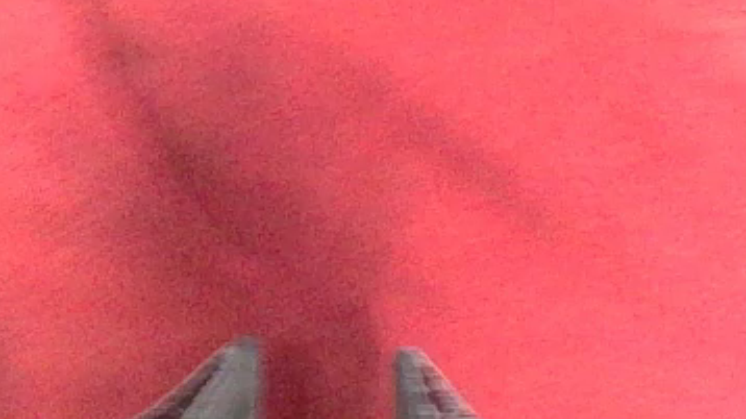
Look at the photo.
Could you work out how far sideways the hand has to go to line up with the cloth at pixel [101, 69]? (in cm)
Maybe 4.1 cm to the left.

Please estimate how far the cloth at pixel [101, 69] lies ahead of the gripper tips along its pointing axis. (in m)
Close to 0.040 m.

